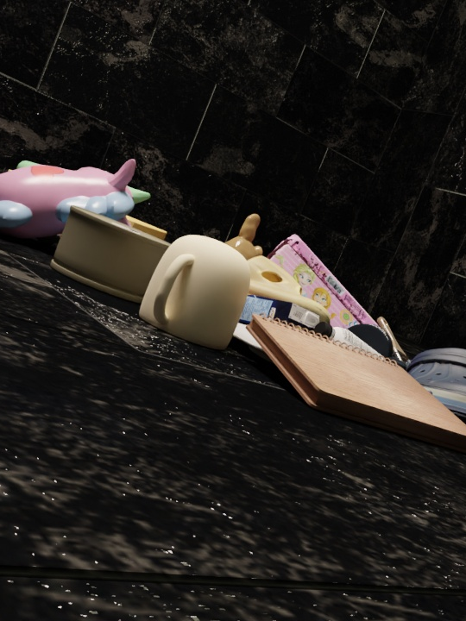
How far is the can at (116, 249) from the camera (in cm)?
91.8
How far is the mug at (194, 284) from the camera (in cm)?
79.0
